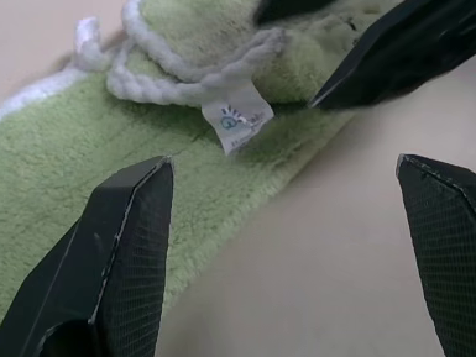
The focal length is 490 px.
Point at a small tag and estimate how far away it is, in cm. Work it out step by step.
Position in the image: (239, 113)
Endpoints: (215, 130), (266, 101)
Size in pixels = √((266 − 215)² + (130 − 101)²) = 59 px
Actual size ≈ 2.3 cm
Distance = focal length × actual size ÷ size in pixels = 490 × 2.3 ÷ 59 = 19.1 cm
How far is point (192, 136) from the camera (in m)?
0.196
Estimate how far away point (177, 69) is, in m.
0.205
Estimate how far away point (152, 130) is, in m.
0.200
